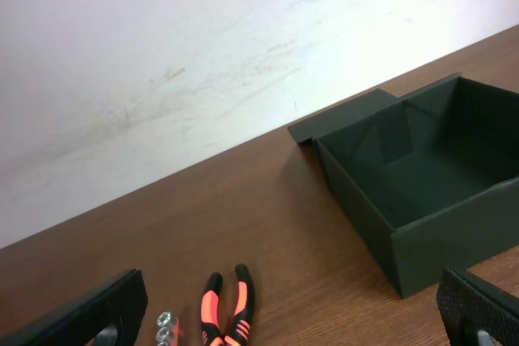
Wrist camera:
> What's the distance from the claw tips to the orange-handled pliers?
Approximately 0.227 metres.
